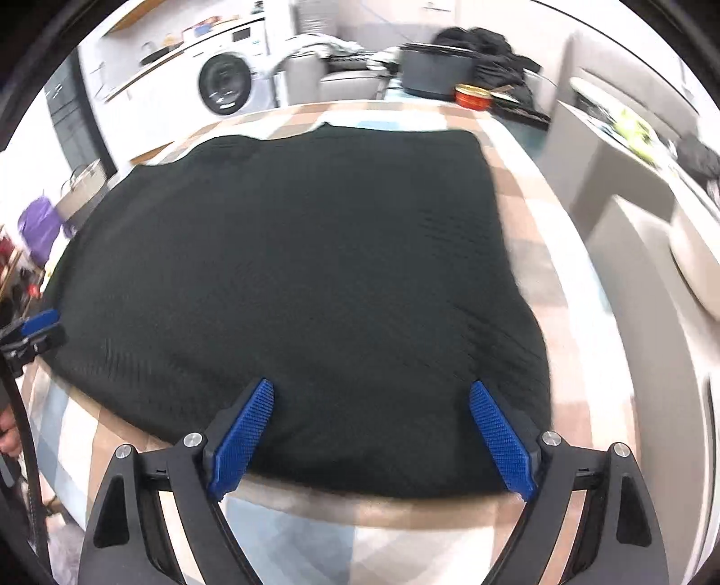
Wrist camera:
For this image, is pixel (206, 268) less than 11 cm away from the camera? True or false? False.
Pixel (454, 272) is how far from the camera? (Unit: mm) Approximately 162 mm.
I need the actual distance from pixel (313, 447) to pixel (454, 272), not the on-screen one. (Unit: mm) Roughly 125 mm.
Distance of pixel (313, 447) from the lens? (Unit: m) About 0.11 m.
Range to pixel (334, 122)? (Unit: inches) I'd say 14 in.
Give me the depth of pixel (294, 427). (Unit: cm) 12 cm.
